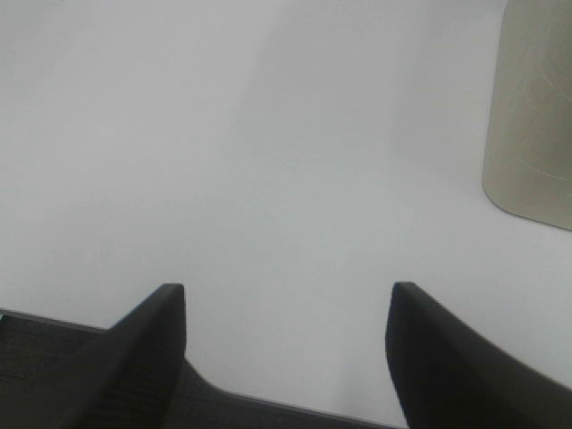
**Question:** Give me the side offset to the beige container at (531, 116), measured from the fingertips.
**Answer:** Right: 17.6 centimeters

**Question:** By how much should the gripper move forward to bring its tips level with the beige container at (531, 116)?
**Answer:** 21.2 centimeters

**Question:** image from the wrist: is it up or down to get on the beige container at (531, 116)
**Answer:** Up

